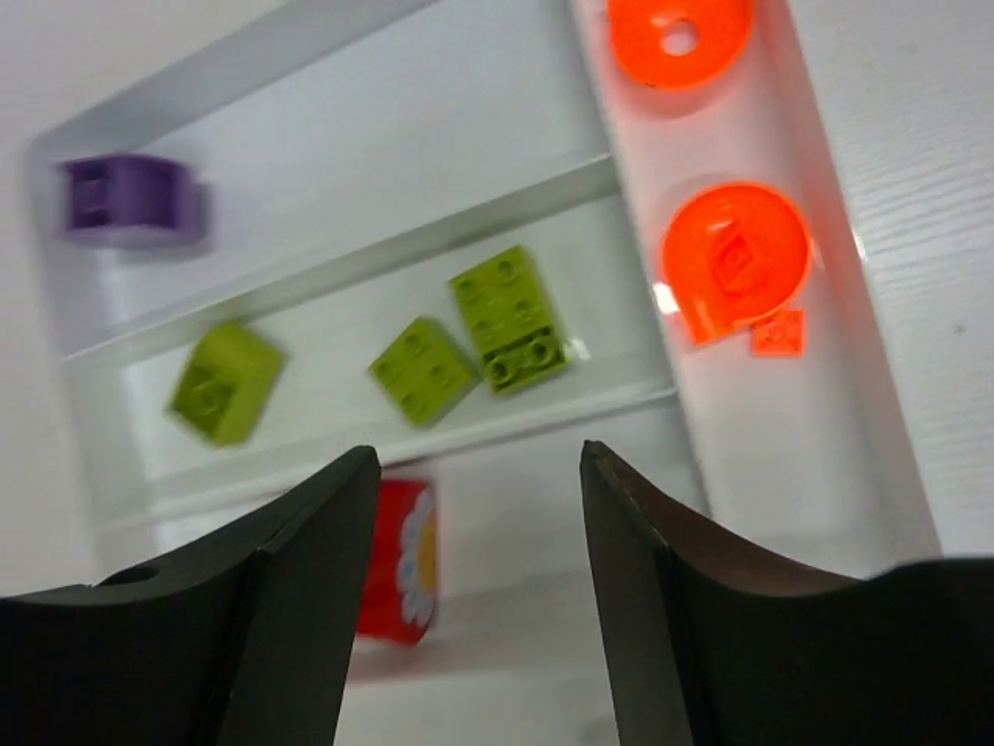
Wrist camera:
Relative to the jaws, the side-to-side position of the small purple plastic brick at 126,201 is 150 mm left.
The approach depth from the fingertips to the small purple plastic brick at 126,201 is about 138 mm.
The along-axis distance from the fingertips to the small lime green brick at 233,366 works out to 90 mm.
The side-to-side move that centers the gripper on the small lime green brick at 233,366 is 107 mm left.
